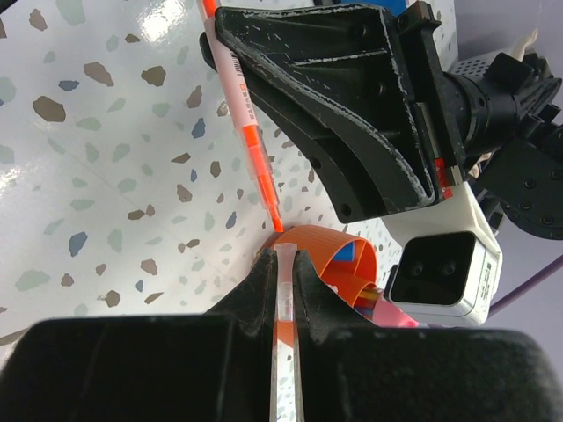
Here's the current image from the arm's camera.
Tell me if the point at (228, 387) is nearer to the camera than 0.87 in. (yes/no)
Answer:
no
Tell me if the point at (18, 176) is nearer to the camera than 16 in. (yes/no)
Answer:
yes
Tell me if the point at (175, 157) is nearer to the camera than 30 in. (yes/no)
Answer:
yes
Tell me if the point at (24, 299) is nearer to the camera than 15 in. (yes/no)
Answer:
yes
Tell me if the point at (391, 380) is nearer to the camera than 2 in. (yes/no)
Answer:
yes
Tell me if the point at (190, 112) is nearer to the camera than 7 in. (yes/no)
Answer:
no
